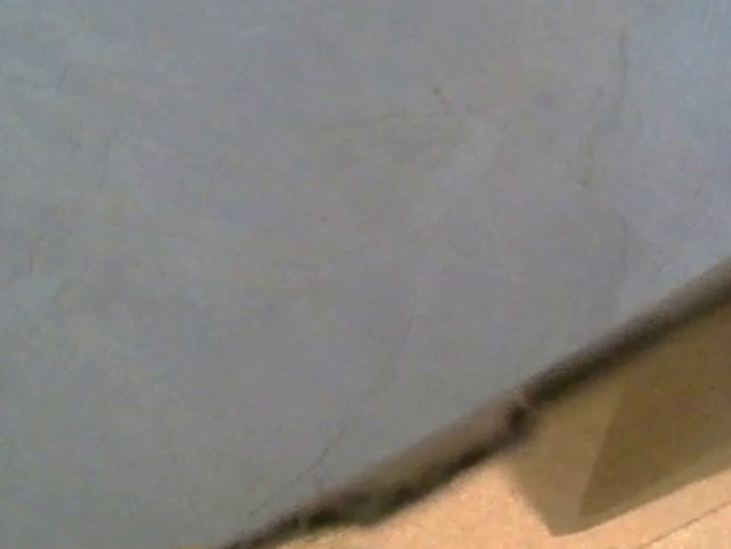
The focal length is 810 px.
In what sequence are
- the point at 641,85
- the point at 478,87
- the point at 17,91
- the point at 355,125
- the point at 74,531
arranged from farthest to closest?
the point at 641,85, the point at 478,87, the point at 355,125, the point at 17,91, the point at 74,531

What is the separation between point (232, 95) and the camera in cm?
21.2

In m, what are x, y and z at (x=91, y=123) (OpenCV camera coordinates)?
(-0.062, -0.034, 0.186)

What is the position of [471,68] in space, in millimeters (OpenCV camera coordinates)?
(36, -69, 271)

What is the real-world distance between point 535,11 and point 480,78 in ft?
0.18

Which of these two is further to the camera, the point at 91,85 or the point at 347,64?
the point at 347,64

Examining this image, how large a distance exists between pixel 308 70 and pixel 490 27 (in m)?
0.09

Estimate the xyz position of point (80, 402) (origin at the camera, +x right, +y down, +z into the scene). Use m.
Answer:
(-0.057, 0.026, 0.163)

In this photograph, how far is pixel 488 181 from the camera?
0.26m

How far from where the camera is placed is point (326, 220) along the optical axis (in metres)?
0.21

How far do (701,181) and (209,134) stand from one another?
0.22 metres

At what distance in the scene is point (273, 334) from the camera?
0.19 metres

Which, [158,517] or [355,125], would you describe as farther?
[355,125]

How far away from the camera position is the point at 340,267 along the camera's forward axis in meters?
0.21

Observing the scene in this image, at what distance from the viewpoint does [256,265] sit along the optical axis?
0.648 ft

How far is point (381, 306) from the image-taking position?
21.4 centimetres

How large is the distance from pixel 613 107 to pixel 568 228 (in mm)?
72

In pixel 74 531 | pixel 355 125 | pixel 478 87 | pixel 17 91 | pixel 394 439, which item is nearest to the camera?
pixel 74 531

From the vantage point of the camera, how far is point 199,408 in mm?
176

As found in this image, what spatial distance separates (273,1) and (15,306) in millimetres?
118

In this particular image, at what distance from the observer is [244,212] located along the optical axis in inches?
7.92

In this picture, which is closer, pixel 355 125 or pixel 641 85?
pixel 355 125

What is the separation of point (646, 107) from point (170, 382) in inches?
9.35
